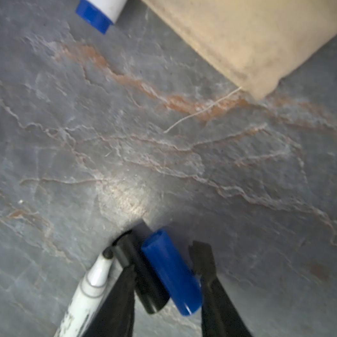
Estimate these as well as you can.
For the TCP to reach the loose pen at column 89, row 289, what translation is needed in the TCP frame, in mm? 36 mm left, then 12 mm down, then 3 mm forward
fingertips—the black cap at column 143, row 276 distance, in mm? 10 mm
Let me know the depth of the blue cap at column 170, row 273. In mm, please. 94 mm
